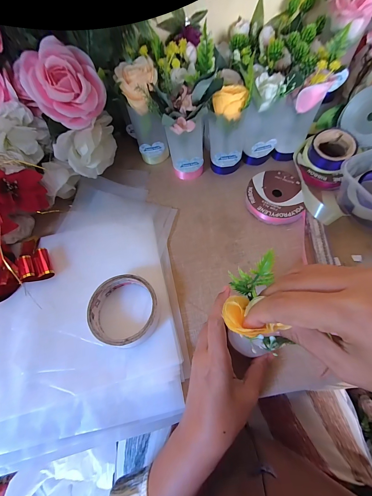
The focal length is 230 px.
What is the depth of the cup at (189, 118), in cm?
36.5
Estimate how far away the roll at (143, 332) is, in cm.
29.1
